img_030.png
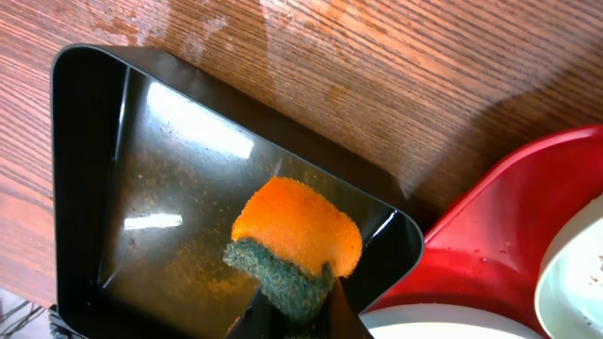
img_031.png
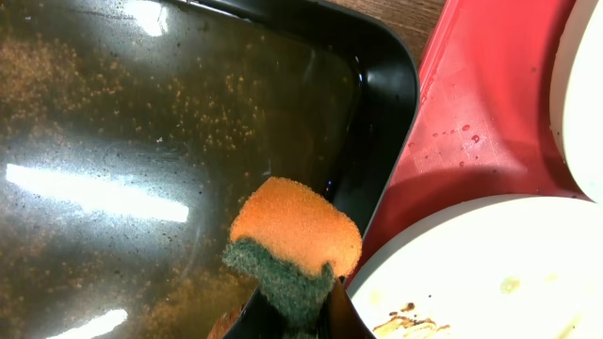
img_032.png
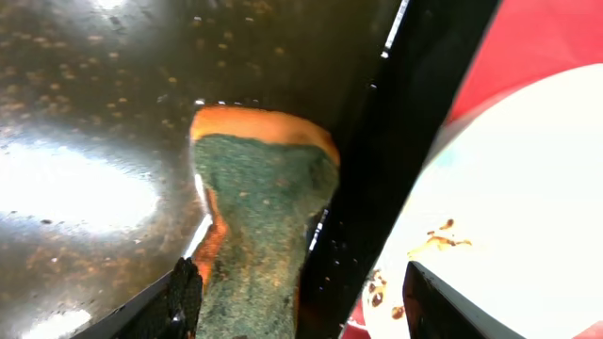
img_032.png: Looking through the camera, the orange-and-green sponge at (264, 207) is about 100 millimetres away.
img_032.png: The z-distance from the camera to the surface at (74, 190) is 116 millimetres.
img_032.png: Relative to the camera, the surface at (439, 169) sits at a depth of 146 millimetres.
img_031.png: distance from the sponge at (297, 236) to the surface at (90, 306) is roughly 153 millimetres
